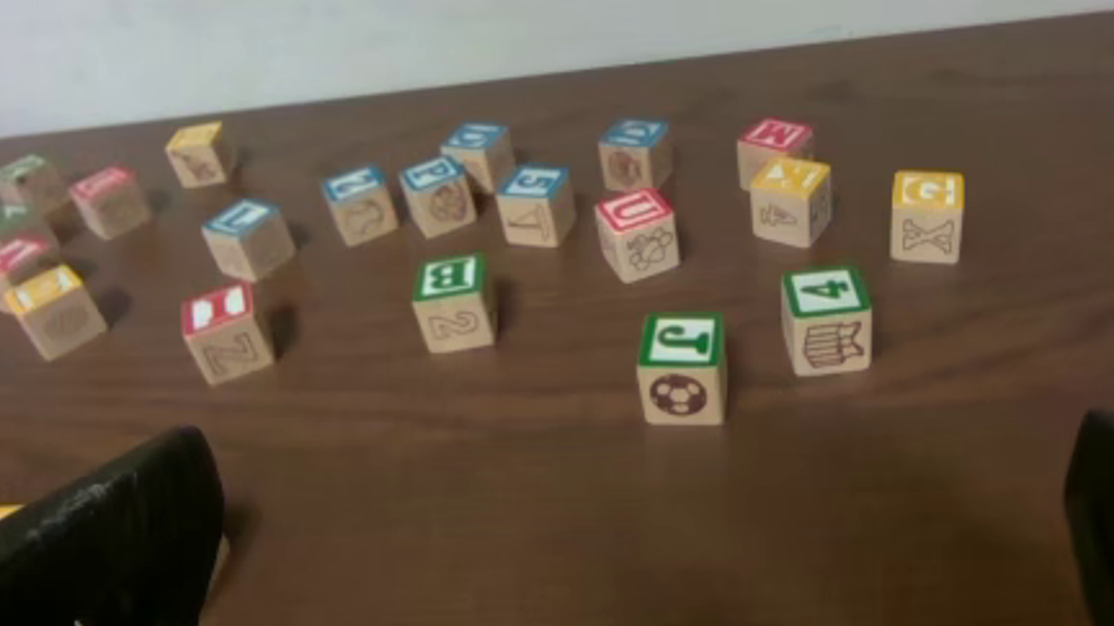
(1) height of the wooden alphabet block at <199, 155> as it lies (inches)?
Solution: about 1.3 in
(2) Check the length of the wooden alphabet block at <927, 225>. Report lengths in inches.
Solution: about 1.6 in
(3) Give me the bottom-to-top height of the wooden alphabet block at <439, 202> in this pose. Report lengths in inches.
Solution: about 1.2 in
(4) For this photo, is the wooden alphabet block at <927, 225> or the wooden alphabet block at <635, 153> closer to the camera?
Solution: the wooden alphabet block at <927, 225>
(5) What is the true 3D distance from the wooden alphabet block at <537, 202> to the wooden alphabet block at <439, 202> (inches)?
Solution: about 2.5 in
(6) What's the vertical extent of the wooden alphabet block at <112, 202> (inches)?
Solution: about 1.3 in
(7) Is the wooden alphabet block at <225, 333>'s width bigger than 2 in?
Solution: no
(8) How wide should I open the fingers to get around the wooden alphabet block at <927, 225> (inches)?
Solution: about 1.2 in
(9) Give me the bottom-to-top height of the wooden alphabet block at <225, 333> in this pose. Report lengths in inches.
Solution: about 1.2 in
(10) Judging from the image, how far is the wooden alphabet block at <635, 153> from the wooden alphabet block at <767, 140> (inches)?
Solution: about 2.7 in
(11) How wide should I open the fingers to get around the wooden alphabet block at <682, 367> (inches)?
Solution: about 1.3 in
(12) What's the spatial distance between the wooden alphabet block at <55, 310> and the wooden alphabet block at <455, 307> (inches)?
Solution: about 8.1 in
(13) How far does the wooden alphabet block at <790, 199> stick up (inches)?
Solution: about 1.3 in
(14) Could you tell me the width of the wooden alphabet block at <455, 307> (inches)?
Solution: about 1.4 in
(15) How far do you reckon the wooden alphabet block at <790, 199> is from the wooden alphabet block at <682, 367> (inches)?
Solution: about 4.7 in
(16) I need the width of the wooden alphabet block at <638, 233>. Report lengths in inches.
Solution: about 1.3 in
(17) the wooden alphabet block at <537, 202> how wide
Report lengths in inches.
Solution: about 1.5 in
